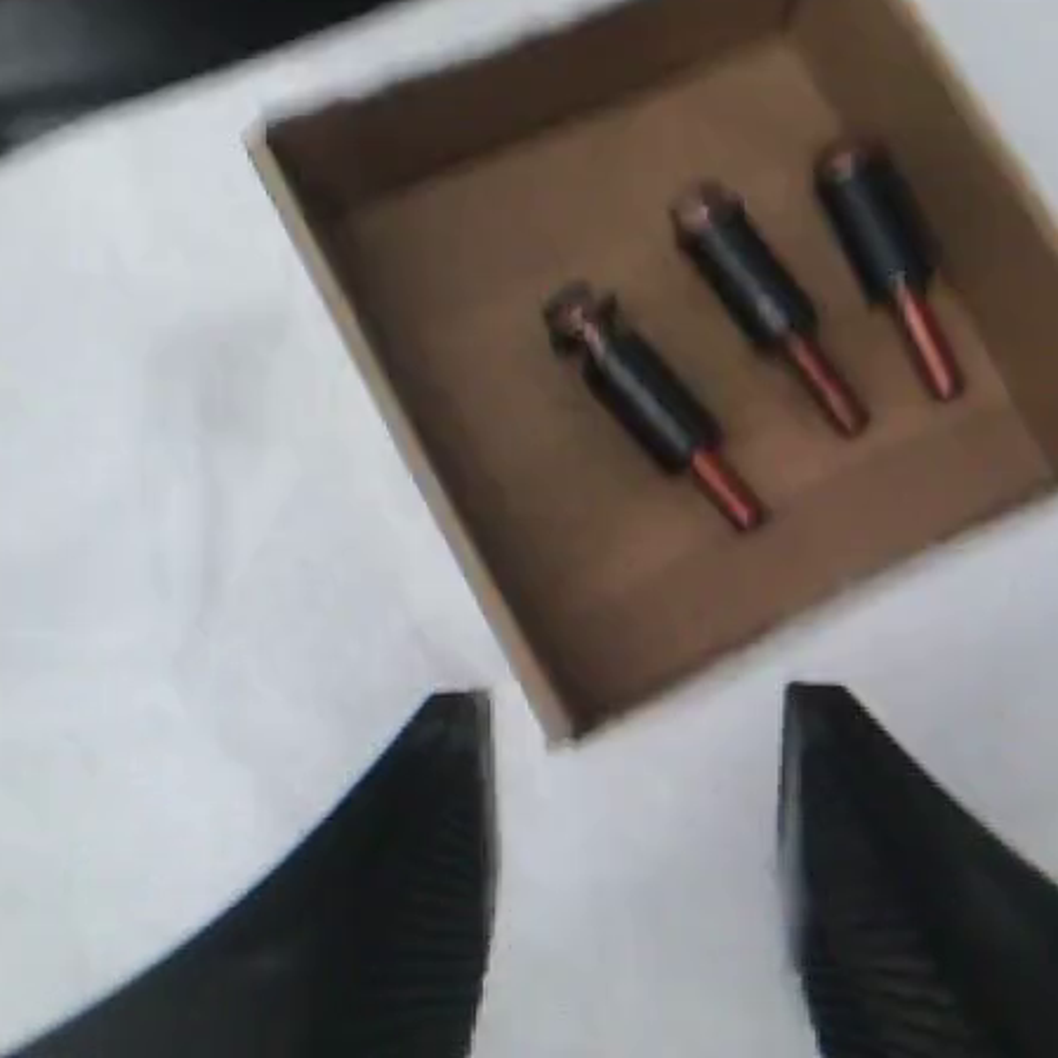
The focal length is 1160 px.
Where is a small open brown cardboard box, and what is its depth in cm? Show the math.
Position in the image: (510, 281)
Endpoints: (577, 21), (866, 580)
Size in the image = sqrt((866 - 577)**2 + (580 - 21)**2) = 629 px
Actual size ~ 16.5 cm
Depth = focal length * actual size / size in the image = 1160 * 16.5 / 629 = 30.4 cm
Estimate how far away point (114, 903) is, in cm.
26.4
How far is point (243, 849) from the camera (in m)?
0.270
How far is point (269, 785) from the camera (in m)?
0.274
